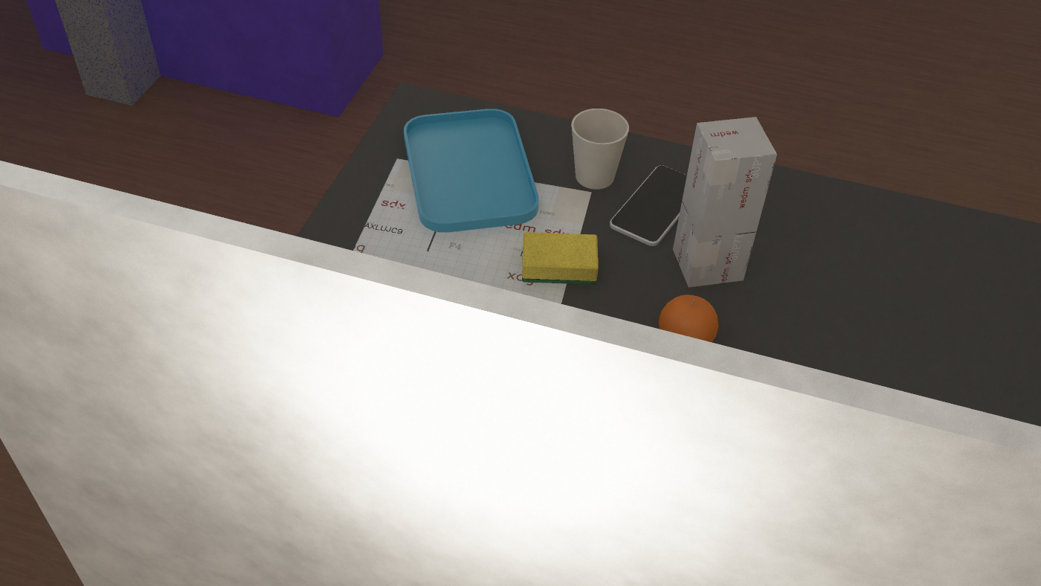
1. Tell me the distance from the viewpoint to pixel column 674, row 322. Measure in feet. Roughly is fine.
4 feet.
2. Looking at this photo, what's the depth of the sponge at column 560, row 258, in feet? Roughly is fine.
5 feet.
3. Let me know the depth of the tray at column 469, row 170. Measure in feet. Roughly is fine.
5 feet.
